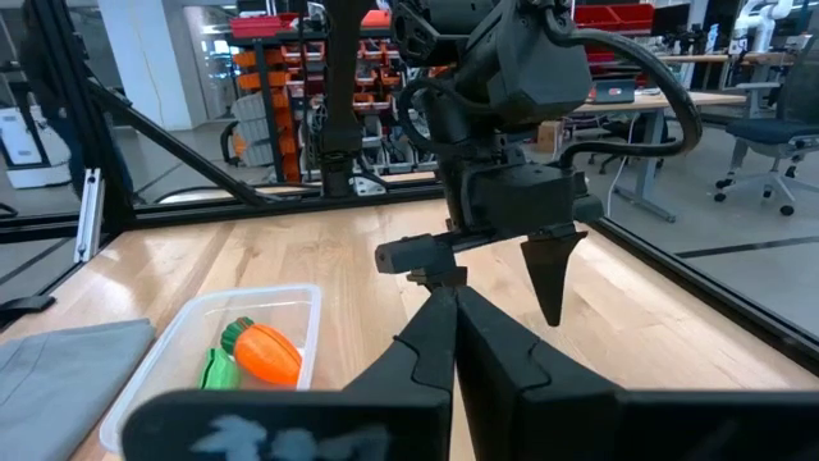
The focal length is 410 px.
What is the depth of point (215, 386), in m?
0.311
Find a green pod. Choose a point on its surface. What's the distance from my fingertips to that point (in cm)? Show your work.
Where the fingertips would meet: pixel (452, 303), depth: about 10.9 cm
Green pod: pixel (220, 378), depth: about 31.7 cm
Forward = object depth - fingertip depth = 31.7 - 10.9 = 20.8 cm
Right of the fingertips: about -15.9 cm
Down from the fingertips: about 9.4 cm
Straight-line distance = sqrt(forward^2 + right^2 + down^2) = sqrt(20.8^2 + (-15.9)^2 + 9.4^2) = 27.8 cm
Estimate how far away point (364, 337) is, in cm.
40.3
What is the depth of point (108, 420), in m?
0.260
